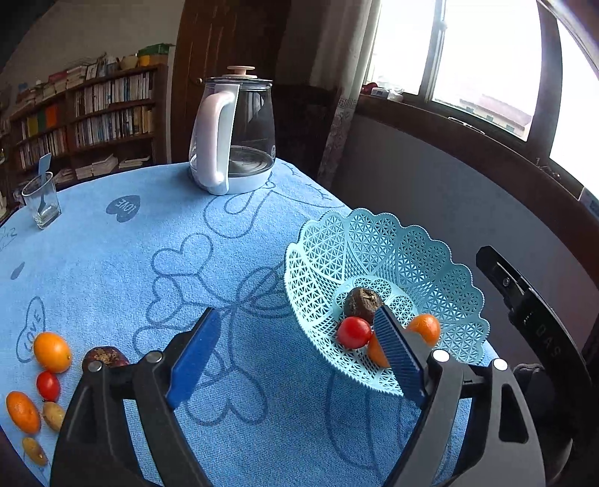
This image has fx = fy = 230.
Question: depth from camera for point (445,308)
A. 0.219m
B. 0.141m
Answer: A

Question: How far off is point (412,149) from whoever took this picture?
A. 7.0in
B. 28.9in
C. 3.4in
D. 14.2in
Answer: B

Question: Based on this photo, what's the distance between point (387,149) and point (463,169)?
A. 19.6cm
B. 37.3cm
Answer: B

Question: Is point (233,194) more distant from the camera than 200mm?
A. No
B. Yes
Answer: B

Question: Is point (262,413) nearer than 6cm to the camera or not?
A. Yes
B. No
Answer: B

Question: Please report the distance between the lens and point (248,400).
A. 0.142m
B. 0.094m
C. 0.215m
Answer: A

